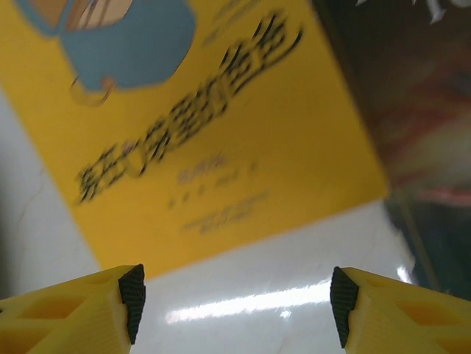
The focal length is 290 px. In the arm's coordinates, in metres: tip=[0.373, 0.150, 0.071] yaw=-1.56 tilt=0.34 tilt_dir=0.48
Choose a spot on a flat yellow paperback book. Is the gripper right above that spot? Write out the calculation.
Flat yellow paperback book: pixel (221, 147)
Where the gripper would land: (250, 238)
Gap right in the picture ≈ -0.014 m
Gap up in the picture ≈ 0.041 m
Picture right, in the arm's axes = (cos(yaw), sin(yaw)) = (cos(-1.56), sin(-1.56)) = (0.011, -1.000)
Picture up, in the arm's axes = (-sin(yaw), cos(yaw)) = (1.000, 0.011)
Move = gap right · picture right + gap up · picture up = -0.014 · (0.011, -1.000) + 0.041 · (1.000, 0.011) = (0.041, 0.014) m
Goal = tip + move = (0.373, 0.150) + (0.041, 0.014) = (0.414, 0.164) m
Length of the move = √(0.041² + 0.014²) = 0.043 m
Lined up (within 0.02 m)? 0.043 ≥ 0.02, so no
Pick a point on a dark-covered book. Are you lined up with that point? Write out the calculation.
Dark-covered book: pixel (427, 110)
Where the gripper would land: (250, 238)
Gap right in the picture ≈ 0.072 m
Gap up in the picture ≈ 0.056 m
Picture right, in the arm's axes = (cos(yaw), sin(yaw)) = (cos(-1.56), sin(-1.56)) = (0.011, -1.000)
Picture up, in the arm's axes = (-sin(yaw), cos(yaw)) = (1.000, 0.011)
Move = gap right · picture right + gap up · picture up = 0.072 · (0.011, -1.000) + 0.056 · (1.000, 0.011) = (0.057, -0.071) m
Goal = tip + move = (0.373, 0.150) + (0.057, -0.071) = (0.430, 0.079) m
Length of the move = √(0.057² + (-0.071)²) = 0.091 m
Lined up (within 0.02 m)? 0.091 ≥ 0.02, so no
